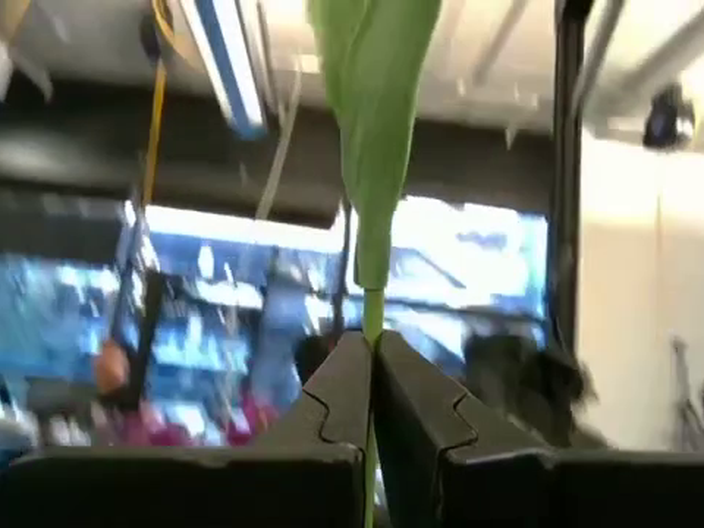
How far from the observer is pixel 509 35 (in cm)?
264.3

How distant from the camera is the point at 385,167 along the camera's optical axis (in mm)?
100

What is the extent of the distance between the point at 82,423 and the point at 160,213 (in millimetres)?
1673

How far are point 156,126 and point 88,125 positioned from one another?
47.9 cm

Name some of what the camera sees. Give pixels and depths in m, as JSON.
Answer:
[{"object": "long leaf", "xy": [373, 132], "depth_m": 0.099}]

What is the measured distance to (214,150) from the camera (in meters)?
3.493

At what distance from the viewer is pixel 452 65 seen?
9.551ft

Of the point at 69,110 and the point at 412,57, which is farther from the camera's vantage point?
the point at 69,110

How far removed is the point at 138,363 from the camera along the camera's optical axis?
44.21 inches

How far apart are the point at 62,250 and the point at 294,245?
162.3 cm

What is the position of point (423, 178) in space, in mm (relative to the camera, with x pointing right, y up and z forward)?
(519, 630, 3534)

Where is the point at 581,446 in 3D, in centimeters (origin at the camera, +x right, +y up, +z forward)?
(18.4, -14.7, 38.6)

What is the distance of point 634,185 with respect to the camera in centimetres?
332.1

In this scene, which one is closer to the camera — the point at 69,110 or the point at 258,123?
the point at 258,123

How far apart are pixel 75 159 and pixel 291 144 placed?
1.557 m

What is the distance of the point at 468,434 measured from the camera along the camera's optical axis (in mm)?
61

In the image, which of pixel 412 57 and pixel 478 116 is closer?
pixel 412 57

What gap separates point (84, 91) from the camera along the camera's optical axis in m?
3.390
